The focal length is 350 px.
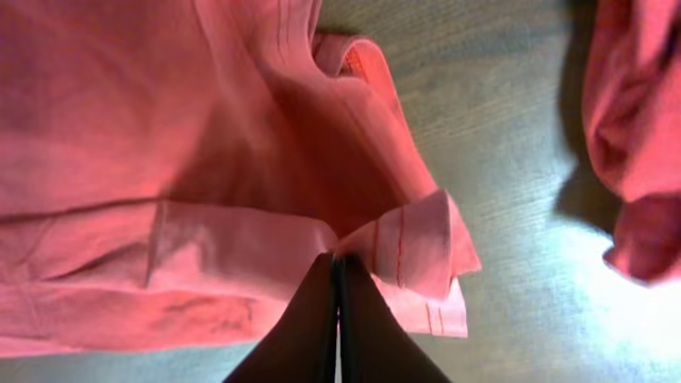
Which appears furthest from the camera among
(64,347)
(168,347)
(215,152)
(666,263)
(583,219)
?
(64,347)

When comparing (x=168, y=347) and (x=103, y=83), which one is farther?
(x=168, y=347)

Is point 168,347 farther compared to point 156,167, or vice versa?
point 168,347

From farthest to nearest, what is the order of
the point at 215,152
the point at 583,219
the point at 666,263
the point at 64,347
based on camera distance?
the point at 64,347 → the point at 215,152 → the point at 583,219 → the point at 666,263

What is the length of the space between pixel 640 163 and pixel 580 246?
0.198 feet

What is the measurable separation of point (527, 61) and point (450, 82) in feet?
0.117

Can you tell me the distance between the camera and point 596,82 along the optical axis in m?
0.150

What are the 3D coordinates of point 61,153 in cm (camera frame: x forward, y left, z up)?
(23.7, 19.2, 2.5)

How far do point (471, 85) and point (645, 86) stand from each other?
0.219 ft

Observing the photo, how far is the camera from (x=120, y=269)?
24.6cm

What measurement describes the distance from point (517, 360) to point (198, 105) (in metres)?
0.249

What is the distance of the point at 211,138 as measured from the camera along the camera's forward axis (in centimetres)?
20.9

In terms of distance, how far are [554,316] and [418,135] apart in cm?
13.3

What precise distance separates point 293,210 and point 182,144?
0.267 feet

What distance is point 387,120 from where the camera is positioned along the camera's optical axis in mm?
174

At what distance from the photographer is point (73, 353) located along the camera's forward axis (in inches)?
11.90

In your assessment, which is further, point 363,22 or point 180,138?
point 180,138

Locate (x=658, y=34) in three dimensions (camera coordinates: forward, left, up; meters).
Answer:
(0.127, -0.119, 0.058)

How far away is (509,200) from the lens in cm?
18.4

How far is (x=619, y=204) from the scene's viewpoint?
173 mm

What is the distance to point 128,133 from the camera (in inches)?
8.72

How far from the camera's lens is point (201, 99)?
0.663 feet

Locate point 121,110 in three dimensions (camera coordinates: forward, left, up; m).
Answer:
(0.216, 0.136, 0.051)
